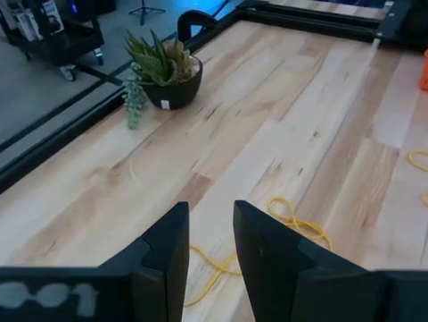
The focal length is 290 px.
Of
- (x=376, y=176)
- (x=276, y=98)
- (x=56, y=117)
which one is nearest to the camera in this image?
(x=376, y=176)

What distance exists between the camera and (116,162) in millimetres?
391

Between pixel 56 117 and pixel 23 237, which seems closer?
pixel 23 237

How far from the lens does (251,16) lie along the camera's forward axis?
2.337 feet

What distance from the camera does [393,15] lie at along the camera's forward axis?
0.635 meters

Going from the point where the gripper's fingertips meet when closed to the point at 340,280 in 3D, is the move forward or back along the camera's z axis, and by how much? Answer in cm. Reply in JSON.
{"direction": "back", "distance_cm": 6.1}

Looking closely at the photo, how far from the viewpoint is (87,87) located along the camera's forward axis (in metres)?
2.134

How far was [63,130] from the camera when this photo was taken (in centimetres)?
41.5

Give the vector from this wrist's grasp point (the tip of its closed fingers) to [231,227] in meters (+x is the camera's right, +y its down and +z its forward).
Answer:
(0.018, 0.053, 0.209)

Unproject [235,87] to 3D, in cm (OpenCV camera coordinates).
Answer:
(3.7, -12.9, 51.3)

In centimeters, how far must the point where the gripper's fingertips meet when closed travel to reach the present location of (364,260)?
24.8

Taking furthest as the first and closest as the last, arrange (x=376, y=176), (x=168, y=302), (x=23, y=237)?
(x=376, y=176), (x=23, y=237), (x=168, y=302)

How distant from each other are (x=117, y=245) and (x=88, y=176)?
0.117 meters

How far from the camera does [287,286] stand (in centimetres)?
6.6

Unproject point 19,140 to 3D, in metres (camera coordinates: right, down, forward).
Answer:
(-1.236, -0.134, 1.718)

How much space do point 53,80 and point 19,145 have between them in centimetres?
78.2

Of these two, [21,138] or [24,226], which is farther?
[21,138]

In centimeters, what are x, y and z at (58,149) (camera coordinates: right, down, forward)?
(-23.0, -1.8, 40.6)

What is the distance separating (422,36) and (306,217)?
46.6cm

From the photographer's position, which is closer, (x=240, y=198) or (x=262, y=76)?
(x=240, y=198)

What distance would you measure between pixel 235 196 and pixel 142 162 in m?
0.137

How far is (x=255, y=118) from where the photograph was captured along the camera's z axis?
1.481ft

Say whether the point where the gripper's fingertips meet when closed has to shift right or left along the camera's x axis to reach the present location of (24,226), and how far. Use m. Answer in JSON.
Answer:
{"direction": "left", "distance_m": 0.224}

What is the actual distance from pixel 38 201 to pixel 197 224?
0.675ft

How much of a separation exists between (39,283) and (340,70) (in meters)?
0.594

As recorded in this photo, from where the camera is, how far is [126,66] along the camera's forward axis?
2.328 metres

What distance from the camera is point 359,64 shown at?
0.556 metres
